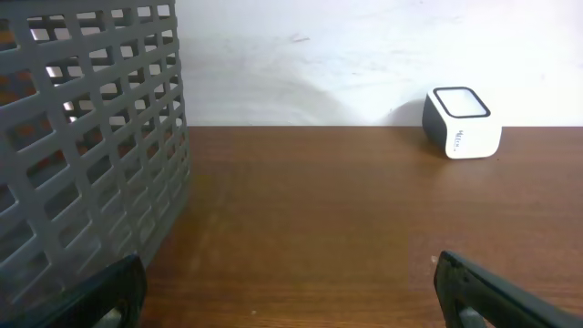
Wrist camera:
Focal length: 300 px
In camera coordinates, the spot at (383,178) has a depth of 44.7 cm.
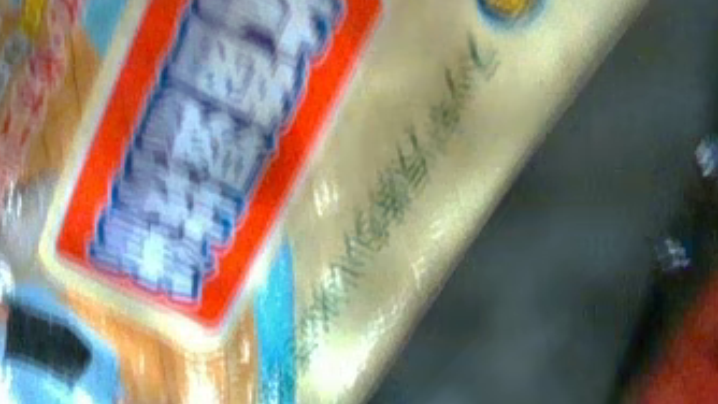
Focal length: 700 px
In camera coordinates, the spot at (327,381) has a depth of 14.9 cm.
